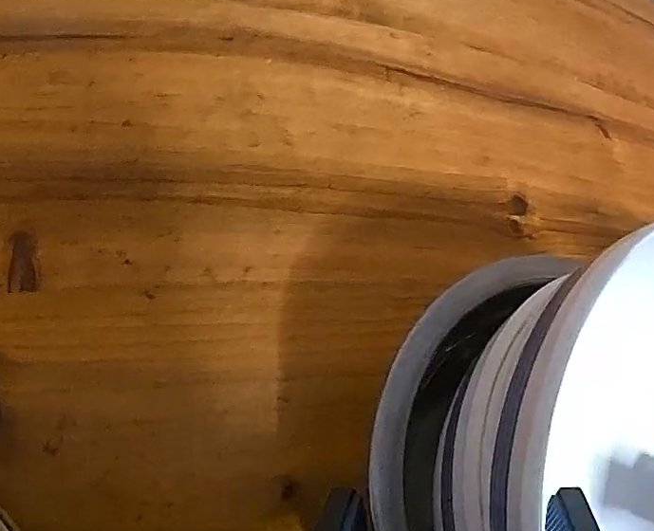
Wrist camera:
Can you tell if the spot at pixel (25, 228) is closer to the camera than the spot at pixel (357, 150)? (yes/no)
yes
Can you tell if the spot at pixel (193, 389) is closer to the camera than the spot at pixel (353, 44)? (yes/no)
yes
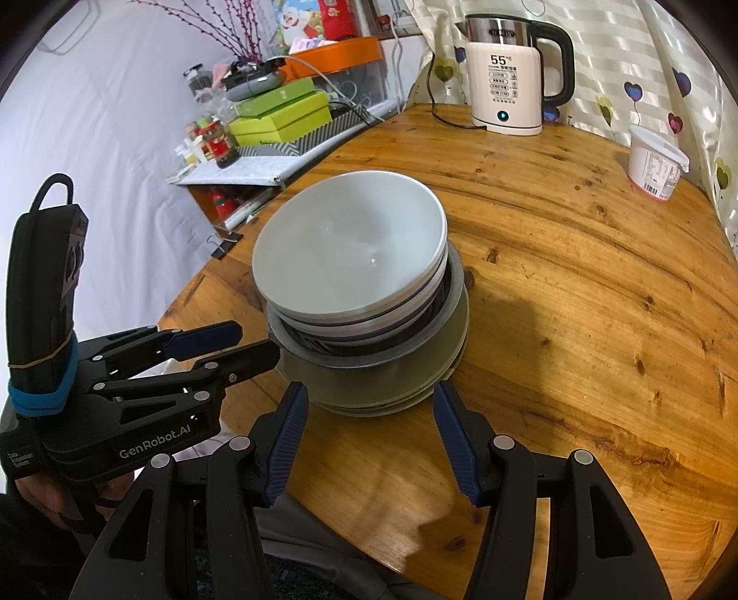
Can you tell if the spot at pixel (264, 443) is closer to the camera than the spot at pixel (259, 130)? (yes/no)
yes
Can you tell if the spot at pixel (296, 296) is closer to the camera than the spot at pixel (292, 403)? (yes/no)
no
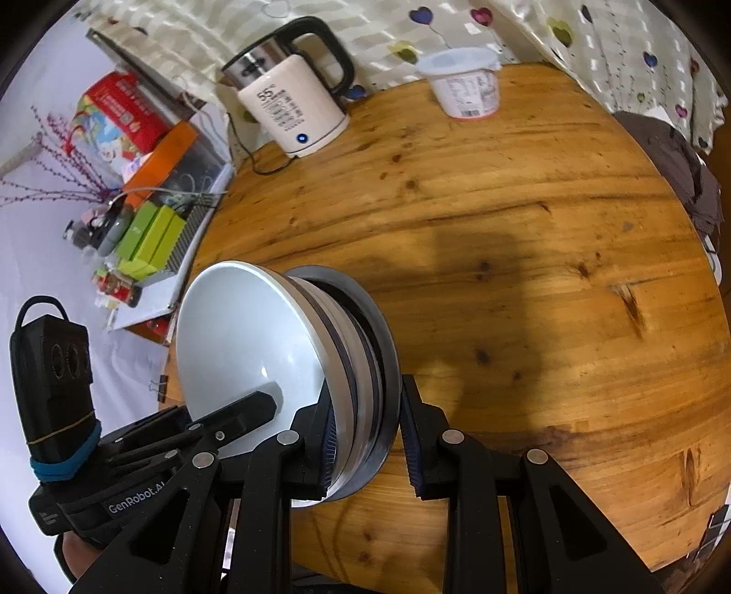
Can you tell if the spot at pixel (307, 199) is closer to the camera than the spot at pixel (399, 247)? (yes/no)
no
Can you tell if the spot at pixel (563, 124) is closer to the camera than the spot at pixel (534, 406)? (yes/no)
no
